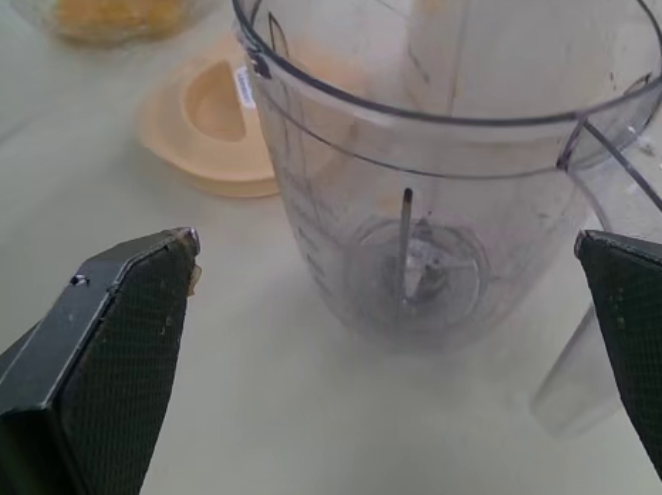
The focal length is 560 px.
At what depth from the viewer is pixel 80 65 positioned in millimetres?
396

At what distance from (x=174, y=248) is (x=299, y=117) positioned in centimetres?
5.7

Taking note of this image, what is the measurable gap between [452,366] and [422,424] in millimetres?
30

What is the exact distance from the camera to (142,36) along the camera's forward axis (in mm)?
401

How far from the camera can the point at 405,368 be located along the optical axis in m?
0.258

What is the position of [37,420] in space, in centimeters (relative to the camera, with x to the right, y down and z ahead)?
(-2.9, 1.7, 5.6)

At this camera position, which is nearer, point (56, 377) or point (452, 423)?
point (56, 377)

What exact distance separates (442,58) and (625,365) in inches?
6.59

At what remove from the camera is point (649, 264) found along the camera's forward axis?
0.077 metres

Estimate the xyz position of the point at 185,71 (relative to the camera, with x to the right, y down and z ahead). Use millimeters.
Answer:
(-89, -109, 340)

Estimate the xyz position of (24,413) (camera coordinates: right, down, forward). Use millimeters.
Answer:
(-30, 16, 55)

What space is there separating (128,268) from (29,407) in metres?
0.022

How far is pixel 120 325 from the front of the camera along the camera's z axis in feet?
0.227

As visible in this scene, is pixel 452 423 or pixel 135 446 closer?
pixel 135 446

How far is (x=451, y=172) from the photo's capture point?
12.1 centimetres

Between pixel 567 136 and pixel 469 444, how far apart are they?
16.6cm

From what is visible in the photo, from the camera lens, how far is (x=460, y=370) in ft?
0.836

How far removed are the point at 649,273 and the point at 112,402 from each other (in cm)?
7.2

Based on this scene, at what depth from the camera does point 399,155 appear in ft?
0.393

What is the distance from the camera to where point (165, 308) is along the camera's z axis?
8.2 centimetres

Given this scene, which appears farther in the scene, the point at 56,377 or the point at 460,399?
the point at 460,399
